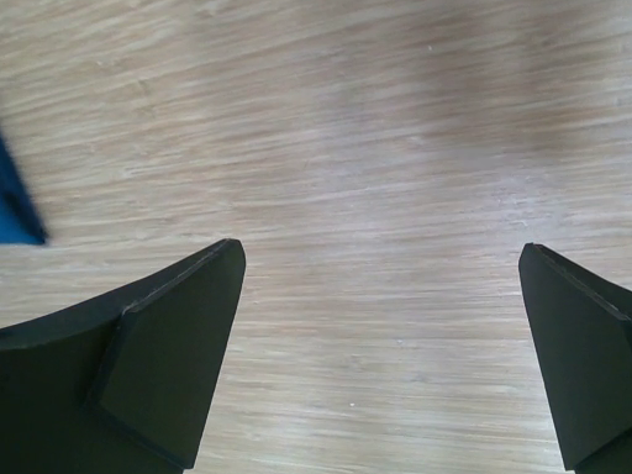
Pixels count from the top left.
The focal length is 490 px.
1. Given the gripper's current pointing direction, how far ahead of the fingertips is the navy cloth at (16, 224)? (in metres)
Roughly 0.088 m.
